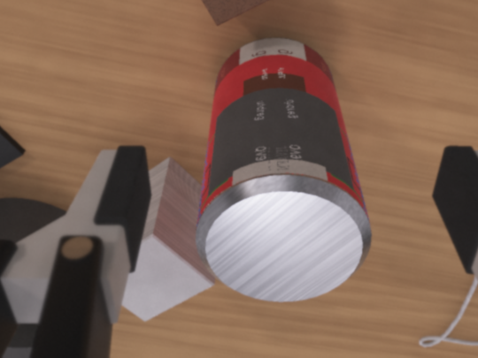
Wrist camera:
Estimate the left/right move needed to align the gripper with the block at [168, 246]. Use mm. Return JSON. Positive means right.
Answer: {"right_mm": -49}
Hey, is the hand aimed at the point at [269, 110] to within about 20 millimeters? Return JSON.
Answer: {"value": false}
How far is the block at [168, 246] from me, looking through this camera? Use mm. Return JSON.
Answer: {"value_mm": 274}
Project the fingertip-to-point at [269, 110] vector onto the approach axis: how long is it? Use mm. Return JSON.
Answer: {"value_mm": 96}
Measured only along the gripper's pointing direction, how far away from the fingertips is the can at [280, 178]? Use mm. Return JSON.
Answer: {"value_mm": 54}
